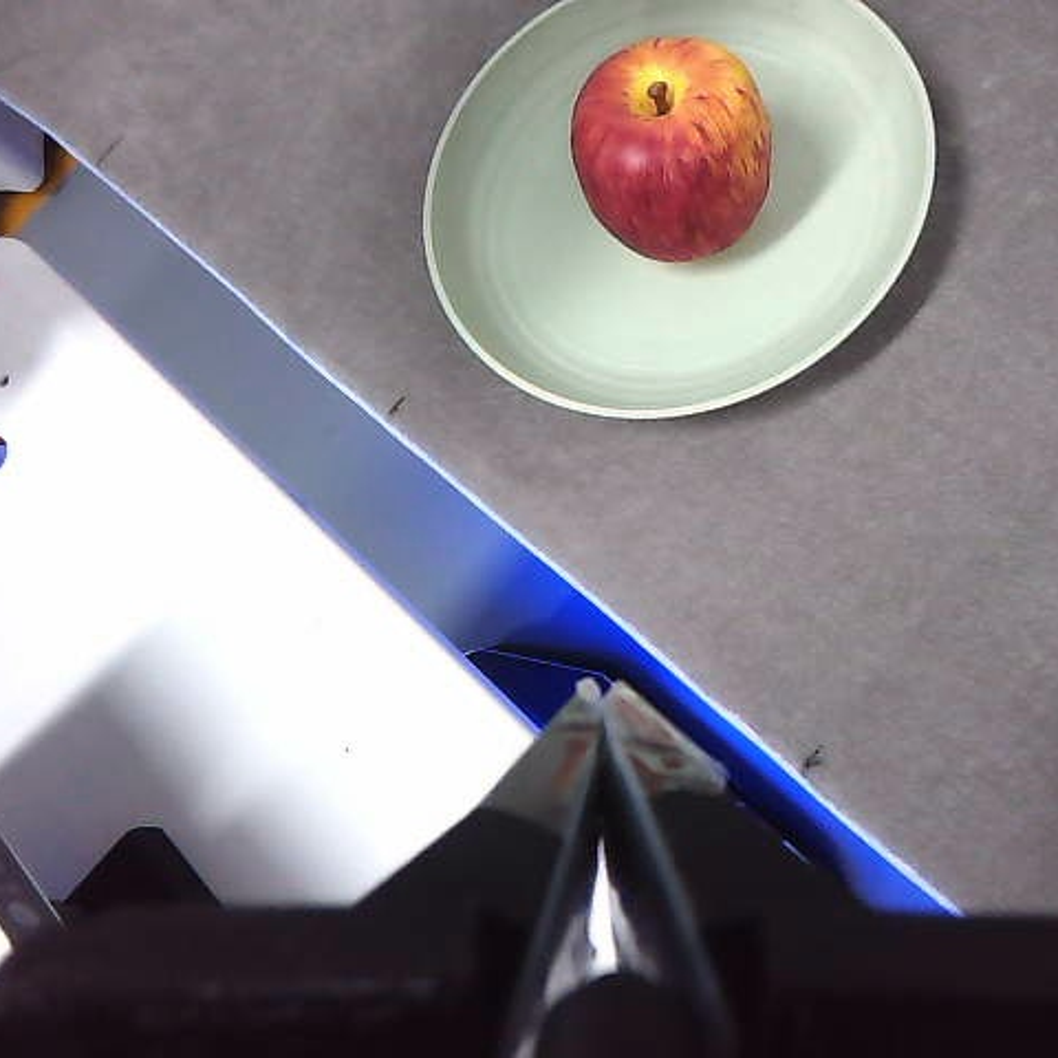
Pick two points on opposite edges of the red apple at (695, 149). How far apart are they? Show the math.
Actual size: about 7.0 cm
Edge pixels: (571, 149), (770, 149)
Size in pixels = 770 - 571 = 199 px
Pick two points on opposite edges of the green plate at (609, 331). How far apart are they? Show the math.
Actual size: about 20.0 cm
Edge pixels: (426, 209), (926, 209)
Size in pixels = 926 - 426 = 500 px
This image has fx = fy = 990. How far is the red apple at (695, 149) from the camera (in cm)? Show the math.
Distance from the camera = focal length * actual size / size in pixels = 990 * 7.0 / 199 = 34.8 cm
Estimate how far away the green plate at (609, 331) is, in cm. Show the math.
Distance from the camera = focal length * actual size / size in pixels = 990 * 20.0 / 500 = 39.6 cm
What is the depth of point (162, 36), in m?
0.506
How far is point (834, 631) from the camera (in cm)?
35.0
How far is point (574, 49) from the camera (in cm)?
42.6
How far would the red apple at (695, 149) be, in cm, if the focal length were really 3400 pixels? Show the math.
Distance from the camera = focal length * actual size / size in pixels = 3400 * 7.0 / 199 = 119.6 cm
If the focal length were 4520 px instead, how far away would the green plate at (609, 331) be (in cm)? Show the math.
Distance from the camera = focal length * actual size / size in pixels = 4520 * 20.0 / 500 = 180.8 cm
